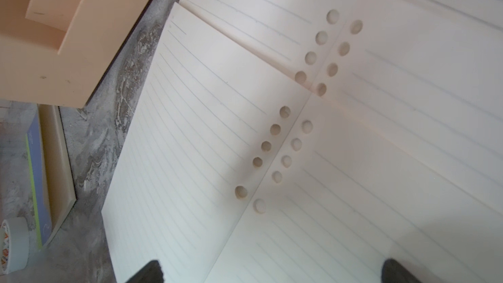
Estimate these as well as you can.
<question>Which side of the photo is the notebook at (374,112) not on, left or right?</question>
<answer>left</answer>
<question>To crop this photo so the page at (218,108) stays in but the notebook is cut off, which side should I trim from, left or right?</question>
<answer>right</answer>
